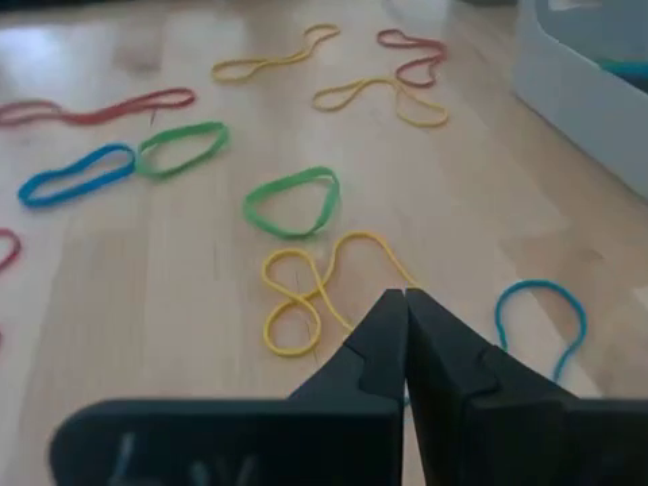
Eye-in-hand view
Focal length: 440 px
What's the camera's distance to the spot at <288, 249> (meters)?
0.242 meters.
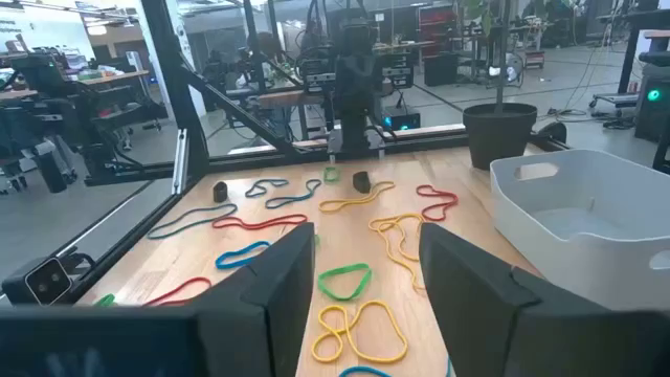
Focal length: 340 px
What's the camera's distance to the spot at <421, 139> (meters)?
0.770 meters.
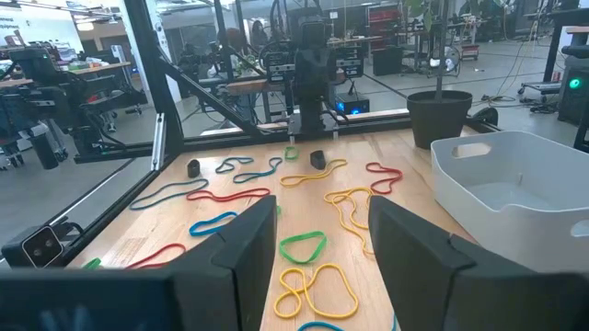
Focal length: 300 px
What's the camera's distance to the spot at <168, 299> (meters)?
0.035 meters.
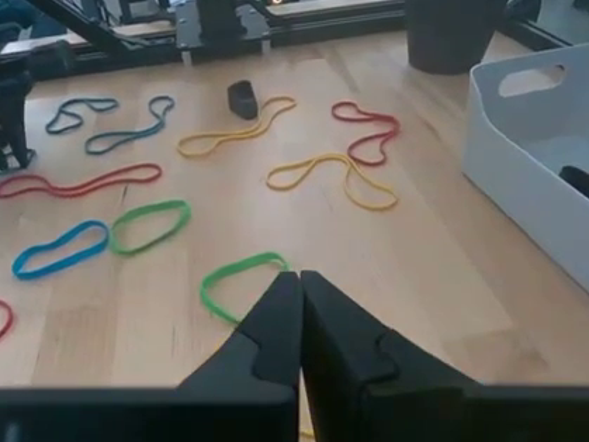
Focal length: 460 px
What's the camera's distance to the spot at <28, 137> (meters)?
0.470 meters.
